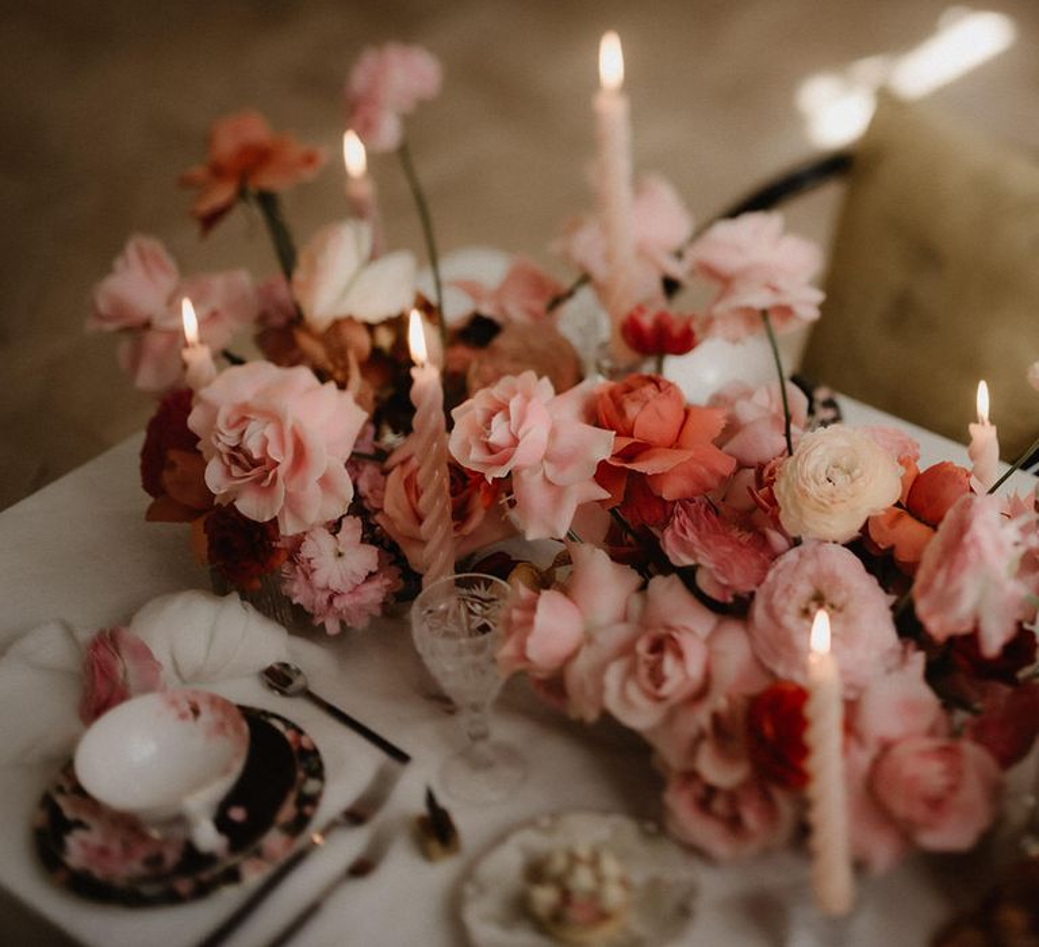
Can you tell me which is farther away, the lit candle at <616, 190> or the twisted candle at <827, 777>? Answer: The lit candle
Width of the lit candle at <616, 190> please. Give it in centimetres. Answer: 2 cm
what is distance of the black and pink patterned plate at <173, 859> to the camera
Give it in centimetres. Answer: 97 cm
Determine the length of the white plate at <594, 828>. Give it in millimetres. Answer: 129 mm
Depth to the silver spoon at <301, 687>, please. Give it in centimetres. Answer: 110 cm
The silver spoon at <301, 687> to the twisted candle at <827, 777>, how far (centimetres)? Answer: 38 cm
